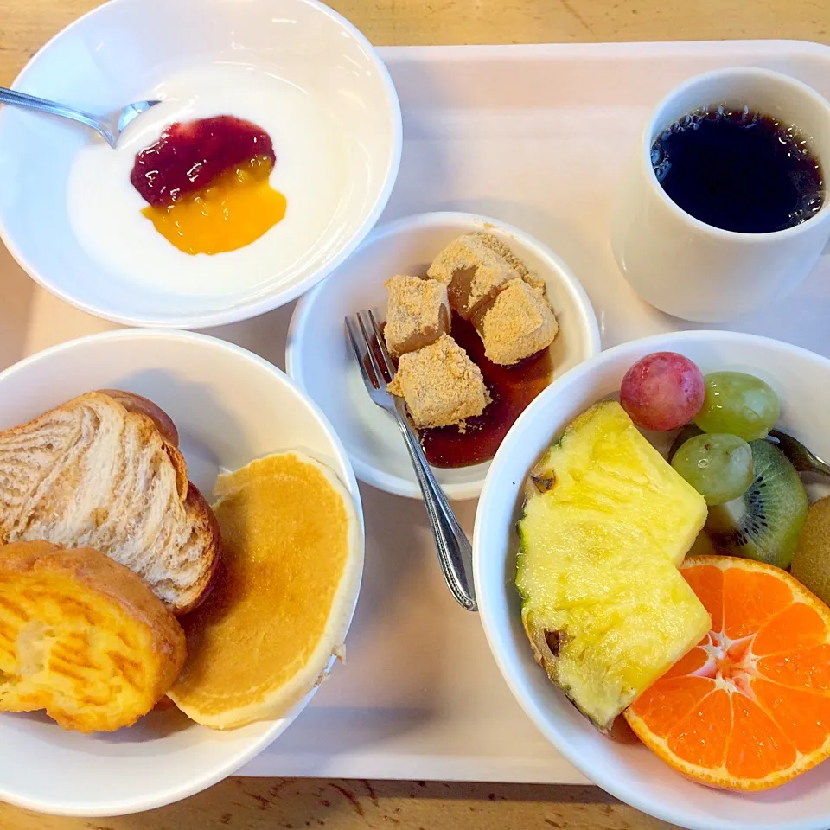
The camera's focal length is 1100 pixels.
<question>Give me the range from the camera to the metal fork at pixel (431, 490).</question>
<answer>That's 15.2 inches.</answer>
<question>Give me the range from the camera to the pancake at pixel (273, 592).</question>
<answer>That's 14.3 inches.</answer>
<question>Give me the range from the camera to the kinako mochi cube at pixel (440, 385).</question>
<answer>That's 16.0 inches.</answer>
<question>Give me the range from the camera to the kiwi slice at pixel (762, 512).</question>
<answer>That's 13.7 inches.</answer>
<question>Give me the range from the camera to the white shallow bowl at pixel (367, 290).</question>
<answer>That's 17.0 inches.</answer>
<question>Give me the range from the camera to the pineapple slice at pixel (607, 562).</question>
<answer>That's 12.6 inches.</answer>
